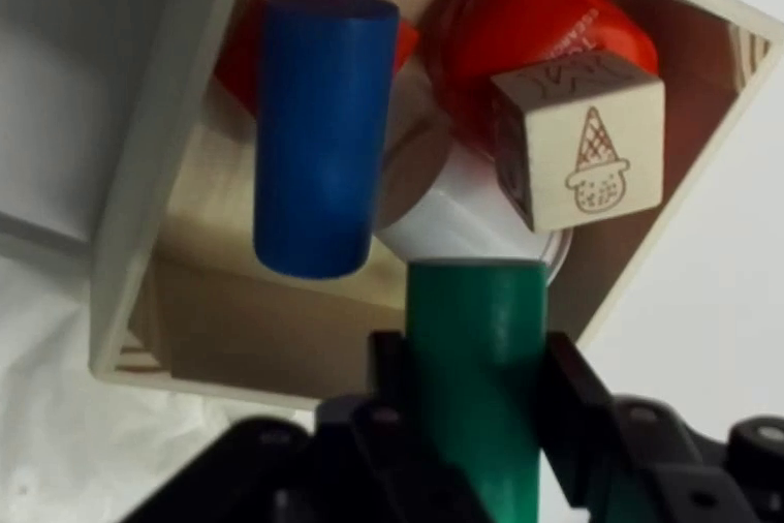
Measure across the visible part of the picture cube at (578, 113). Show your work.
True span ≈ 4.3 cm
Opposite edges: (576, 53), (582, 225)
Apparent span = √((582 - 576)² + (225 - 53)²) = 172 px
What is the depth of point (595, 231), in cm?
22.0
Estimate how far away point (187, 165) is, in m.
0.224
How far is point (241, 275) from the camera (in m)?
0.250
